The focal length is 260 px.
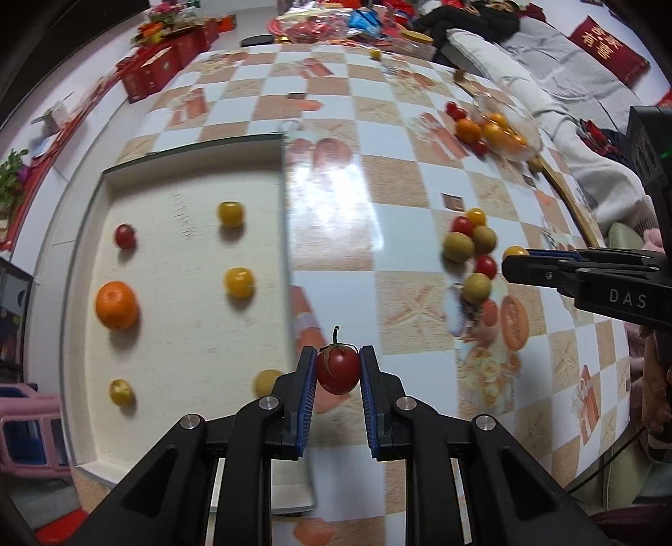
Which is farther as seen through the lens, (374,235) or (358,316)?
(374,235)

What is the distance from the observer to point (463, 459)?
2.40 inches

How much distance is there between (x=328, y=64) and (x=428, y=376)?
480mm

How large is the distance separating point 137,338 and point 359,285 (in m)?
0.185

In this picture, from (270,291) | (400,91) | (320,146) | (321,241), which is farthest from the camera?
(400,91)

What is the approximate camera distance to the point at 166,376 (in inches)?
6.04

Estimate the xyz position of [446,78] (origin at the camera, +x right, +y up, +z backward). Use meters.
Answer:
(0.216, 0.416, -0.359)

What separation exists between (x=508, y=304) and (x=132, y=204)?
0.388 meters

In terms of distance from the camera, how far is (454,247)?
198 mm

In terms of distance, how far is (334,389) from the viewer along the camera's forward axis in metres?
0.109

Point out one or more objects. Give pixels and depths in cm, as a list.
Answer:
- shallow white tray (177, 303): 17.2 cm
- stemmed red cherry tomato (338, 372): 10.7 cm

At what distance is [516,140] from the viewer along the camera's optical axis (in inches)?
9.18

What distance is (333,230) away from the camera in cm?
21.2

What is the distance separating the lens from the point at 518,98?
0.385 m

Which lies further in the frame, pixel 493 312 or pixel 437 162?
pixel 437 162

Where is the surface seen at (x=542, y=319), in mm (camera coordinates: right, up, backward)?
(213, -34, -208)

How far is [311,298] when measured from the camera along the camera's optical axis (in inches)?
7.54

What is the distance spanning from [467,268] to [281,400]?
0.200 metres
